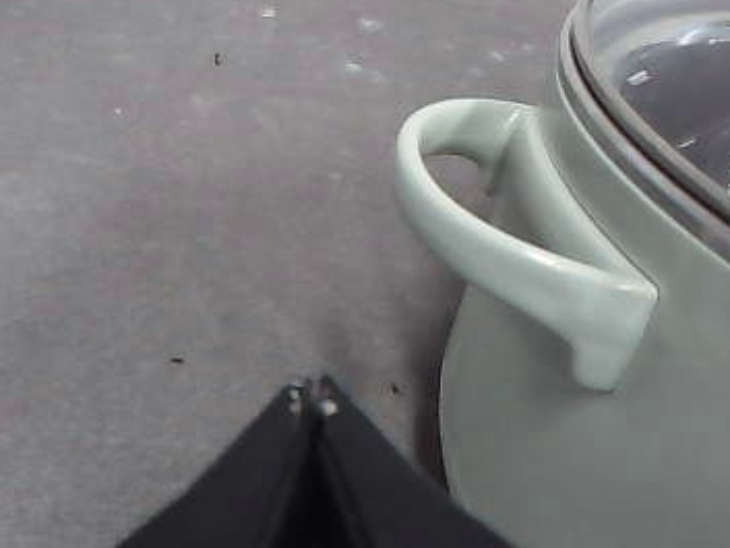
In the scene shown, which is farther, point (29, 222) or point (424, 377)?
point (29, 222)

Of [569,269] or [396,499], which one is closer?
[396,499]

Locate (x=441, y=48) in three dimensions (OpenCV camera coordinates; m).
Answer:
(0.047, -0.138, 0.569)

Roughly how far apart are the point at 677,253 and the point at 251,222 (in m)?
0.233

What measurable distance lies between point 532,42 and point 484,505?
1.345 feet

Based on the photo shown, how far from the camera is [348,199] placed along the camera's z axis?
41.4 cm

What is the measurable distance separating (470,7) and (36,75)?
0.306m

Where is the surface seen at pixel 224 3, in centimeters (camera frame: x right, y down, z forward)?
(-8.8, -17.0, 57.5)

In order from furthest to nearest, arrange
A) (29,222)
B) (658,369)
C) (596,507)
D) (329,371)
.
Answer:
(29,222) → (329,371) → (596,507) → (658,369)

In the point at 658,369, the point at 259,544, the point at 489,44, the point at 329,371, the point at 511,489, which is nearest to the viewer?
the point at 259,544

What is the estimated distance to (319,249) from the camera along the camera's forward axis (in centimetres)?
38.4

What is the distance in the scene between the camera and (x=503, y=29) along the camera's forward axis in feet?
2.005

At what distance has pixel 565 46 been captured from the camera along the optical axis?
22.9cm

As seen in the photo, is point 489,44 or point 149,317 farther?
point 489,44

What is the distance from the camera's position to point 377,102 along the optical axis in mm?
496

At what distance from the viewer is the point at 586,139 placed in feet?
0.677

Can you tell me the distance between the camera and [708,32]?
28.6 cm

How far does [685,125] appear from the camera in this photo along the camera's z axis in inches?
11.68

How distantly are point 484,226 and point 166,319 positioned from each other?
165 mm

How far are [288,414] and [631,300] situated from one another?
0.319 ft

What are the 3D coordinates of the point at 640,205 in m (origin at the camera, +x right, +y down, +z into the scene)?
(0.055, -0.014, 0.191)

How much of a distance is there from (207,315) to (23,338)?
0.210 ft

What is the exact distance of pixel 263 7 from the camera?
0.579 metres
